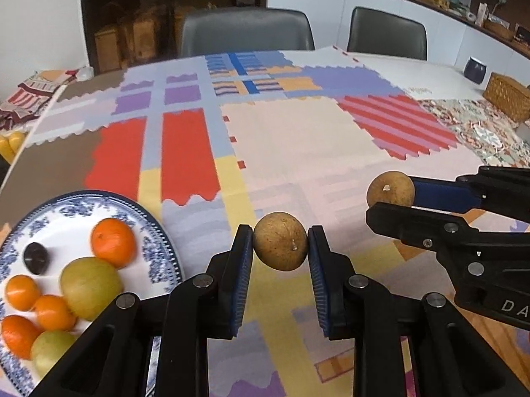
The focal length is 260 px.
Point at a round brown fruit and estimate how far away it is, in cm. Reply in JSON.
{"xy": [280, 246], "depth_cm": 11.0}
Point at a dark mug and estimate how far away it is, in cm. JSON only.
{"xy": [475, 71], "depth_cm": 72.4}
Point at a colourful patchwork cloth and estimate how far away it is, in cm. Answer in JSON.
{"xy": [291, 134], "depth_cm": 33.4}
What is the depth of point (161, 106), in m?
0.364
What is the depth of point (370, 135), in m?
0.352
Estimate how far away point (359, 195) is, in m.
0.262
